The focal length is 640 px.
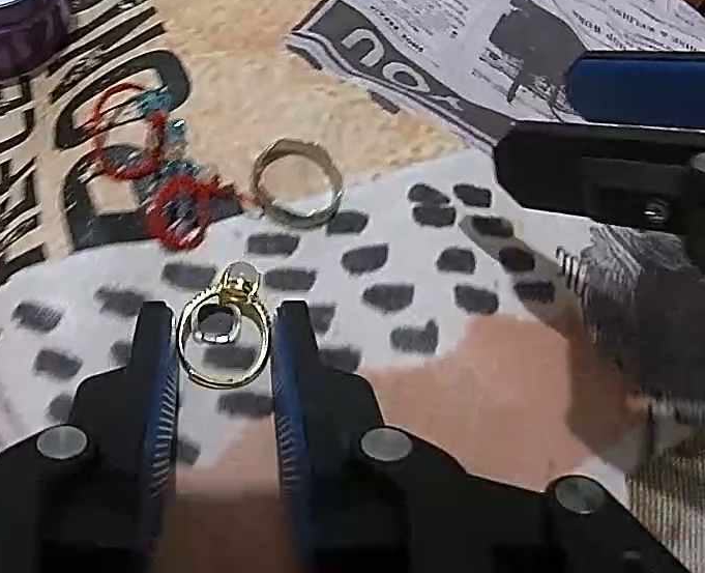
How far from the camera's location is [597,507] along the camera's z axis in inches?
2.97

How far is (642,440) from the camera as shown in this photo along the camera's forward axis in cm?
13.0

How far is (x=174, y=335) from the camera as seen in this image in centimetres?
11.4

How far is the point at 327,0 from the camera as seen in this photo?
192 mm

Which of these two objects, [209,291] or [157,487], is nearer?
[157,487]

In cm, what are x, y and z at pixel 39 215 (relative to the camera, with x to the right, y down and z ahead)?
(-7.3, -1.5, 13.6)

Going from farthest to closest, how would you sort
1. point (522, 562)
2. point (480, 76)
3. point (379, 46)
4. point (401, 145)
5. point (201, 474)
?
point (480, 76)
point (379, 46)
point (401, 145)
point (201, 474)
point (522, 562)

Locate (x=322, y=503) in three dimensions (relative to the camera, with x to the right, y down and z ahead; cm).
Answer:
(-0.3, 2.8, 8.0)

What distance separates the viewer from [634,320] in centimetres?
15.4

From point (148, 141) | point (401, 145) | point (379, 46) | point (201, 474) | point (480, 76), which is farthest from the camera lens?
point (480, 76)

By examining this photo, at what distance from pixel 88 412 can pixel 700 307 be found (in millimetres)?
148

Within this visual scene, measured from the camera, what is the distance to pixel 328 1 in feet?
0.632

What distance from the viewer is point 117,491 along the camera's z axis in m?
0.075

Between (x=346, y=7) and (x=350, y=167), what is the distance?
7.0cm

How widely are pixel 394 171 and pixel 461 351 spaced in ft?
0.167

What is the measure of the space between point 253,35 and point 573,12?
0.601 ft

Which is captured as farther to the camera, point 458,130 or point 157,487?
point 458,130

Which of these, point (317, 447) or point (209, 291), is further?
point (209, 291)

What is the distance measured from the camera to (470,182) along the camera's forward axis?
6.55 inches

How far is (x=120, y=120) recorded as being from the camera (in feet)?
0.484

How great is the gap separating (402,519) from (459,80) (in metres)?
0.167

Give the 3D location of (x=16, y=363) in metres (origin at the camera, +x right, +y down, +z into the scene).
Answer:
(-0.065, 0.018, 0.114)

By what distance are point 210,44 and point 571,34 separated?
0.595ft
